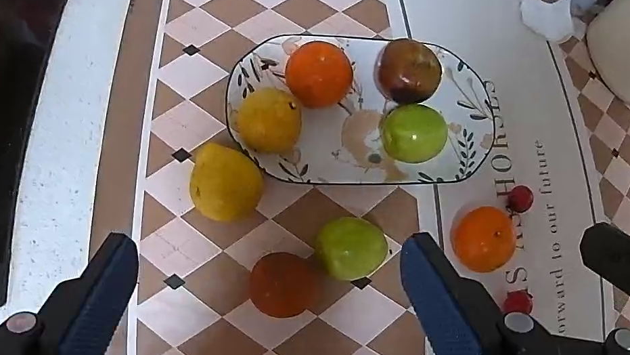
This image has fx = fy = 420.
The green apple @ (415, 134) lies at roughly three hundred fifty millimetres from the camera.
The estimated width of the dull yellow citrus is fifty-eight millimetres.
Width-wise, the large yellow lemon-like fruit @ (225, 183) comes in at sixty-one millimetres.
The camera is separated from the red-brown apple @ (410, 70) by three hundred seventy millimetres.
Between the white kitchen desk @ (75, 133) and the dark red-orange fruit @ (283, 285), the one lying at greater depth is the white kitchen desk.
